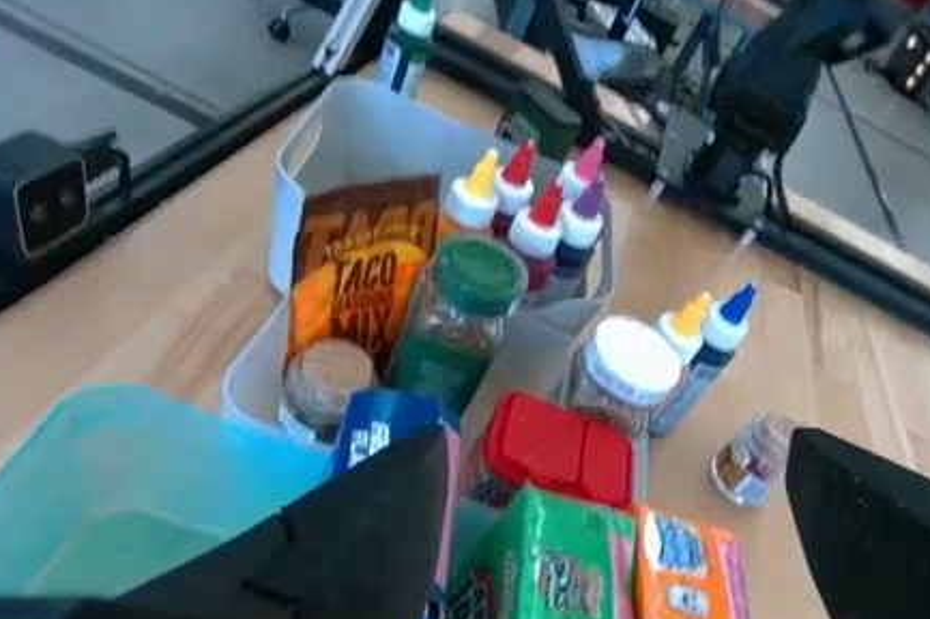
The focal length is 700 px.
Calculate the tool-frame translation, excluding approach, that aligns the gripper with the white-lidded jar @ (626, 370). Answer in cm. right: 1.9 cm and down: 6.8 cm
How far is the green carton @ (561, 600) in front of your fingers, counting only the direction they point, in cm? 6.2 cm
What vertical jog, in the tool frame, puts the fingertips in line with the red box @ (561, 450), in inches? down: 3.6 in
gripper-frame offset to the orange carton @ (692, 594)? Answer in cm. right: 3.0 cm, down: 9.3 cm and forward: 7.8 cm
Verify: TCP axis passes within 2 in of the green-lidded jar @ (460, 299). no
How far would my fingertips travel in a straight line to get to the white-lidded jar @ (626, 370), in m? 0.206 m
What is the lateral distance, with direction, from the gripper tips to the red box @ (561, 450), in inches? left: 0.4 in
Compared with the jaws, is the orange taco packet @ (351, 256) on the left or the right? left
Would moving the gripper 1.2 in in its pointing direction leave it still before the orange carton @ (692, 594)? yes
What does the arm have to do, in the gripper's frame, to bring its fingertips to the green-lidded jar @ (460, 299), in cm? left: 5.4 cm, down: 3.6 cm and forward: 19.6 cm
